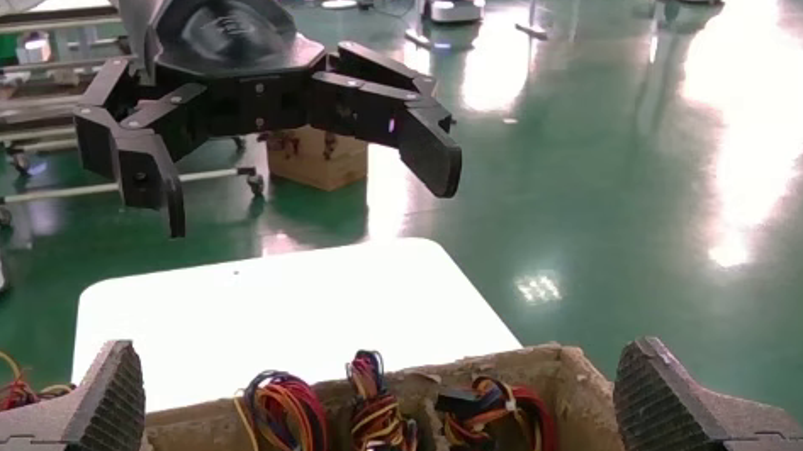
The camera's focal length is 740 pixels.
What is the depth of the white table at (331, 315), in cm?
104.1
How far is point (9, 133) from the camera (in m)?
2.857
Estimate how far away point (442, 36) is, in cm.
504.9
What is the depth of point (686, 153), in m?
3.302
